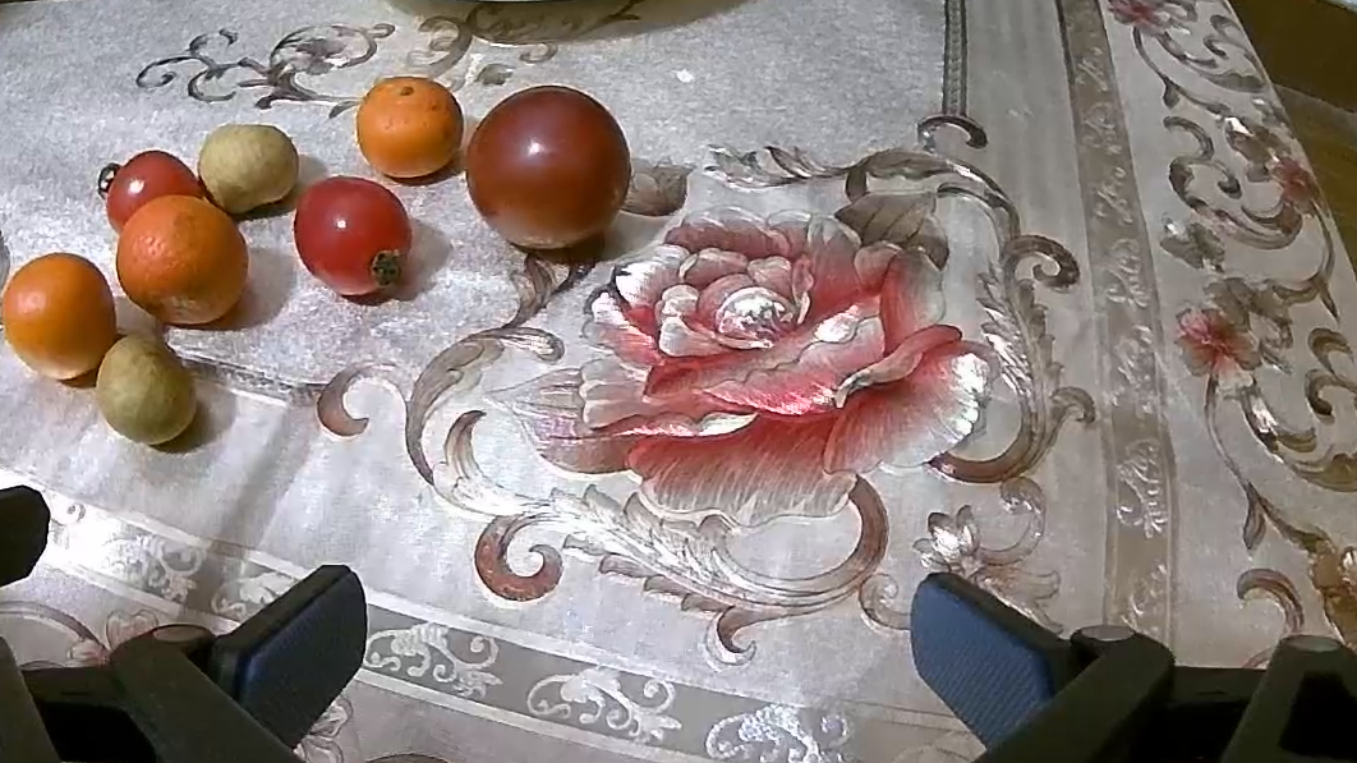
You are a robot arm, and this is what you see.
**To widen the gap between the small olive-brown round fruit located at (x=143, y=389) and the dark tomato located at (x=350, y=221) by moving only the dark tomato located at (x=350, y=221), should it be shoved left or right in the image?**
Right

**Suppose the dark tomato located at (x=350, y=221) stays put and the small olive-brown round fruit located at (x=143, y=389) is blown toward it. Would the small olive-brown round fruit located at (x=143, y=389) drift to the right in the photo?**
Yes

